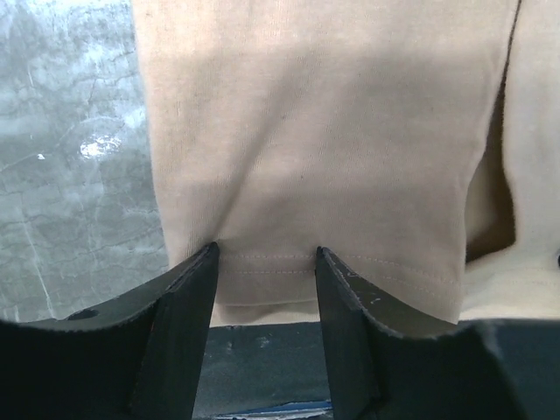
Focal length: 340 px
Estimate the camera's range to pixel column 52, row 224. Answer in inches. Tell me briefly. 5.7 inches, roughly.
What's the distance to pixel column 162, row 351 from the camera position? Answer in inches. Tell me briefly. Around 3.2 inches.
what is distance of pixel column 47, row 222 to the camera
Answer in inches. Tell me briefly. 5.7 inches, roughly.
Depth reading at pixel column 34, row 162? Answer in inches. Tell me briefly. Around 5.2 inches.
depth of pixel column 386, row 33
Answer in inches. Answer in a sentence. That's 4.6 inches.
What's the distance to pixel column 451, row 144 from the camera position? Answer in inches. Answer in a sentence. It's about 5.2 inches away.
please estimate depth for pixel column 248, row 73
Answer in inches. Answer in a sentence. I'd say 4.7 inches.
